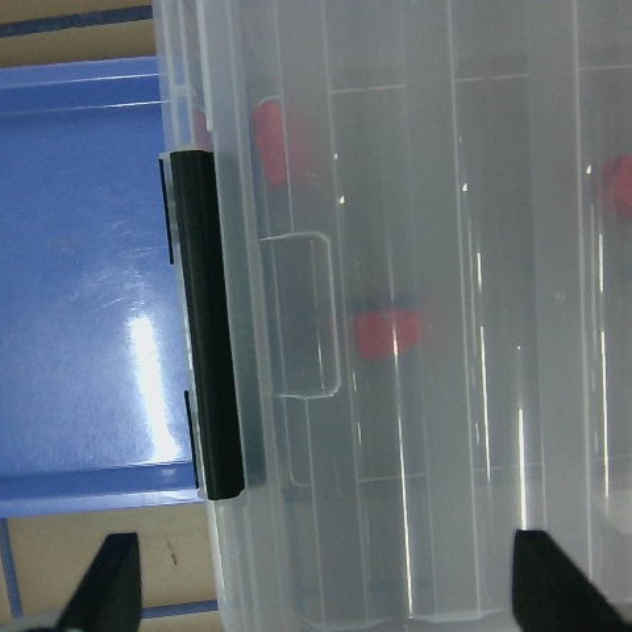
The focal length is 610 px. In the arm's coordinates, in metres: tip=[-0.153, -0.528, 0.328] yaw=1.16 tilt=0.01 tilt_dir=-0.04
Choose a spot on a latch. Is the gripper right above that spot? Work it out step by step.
Latch: pixel (208, 331)
Going straight down, the gripper lands at: (297, 345)
Offset right in the picture ≈ -0.049 m
Offset up in the picture ≈ 0.035 m
Picture right, in the arm's axes = (cos(yaw), sin(yaw)) = (cos(1.16), sin(1.16)) = (0.399, 0.917)
Picture up, in the arm's axes = (-sin(yaw), cos(yaw)) = (-0.917, 0.399)
Move = offset right × picture right + offset up × picture up = -0.049 × (0.399, 0.917) + 0.035 × (-0.917, 0.399) = (-0.052, -0.031) m
Goal = tip + move = (-0.153, -0.528) + (-0.052, -0.031) = (-0.205, -0.559) m
Length of the move = √((-0.052)² + (-0.031)²) = 0.061 m
Lined up (within 0.02 m)? 0.061 ≥ 0.02, so no
